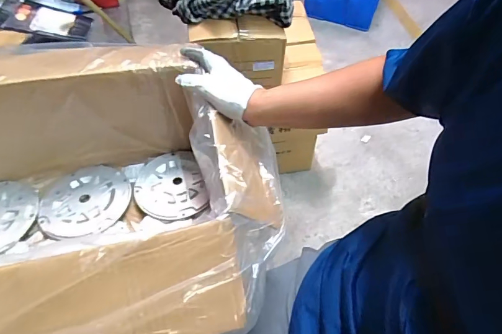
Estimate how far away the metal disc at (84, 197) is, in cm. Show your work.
Endpoints: (37, 214), (132, 191)
True size ≈ 16.2 cm
Apparent size = sqrt((132 - 37)^2 + (214 - 191)^2) = 98 px
Focal length ≈ 370 px
Distance = focal length * true size / apparent size = 370 * 16.2 / 98 = 61.2 cm
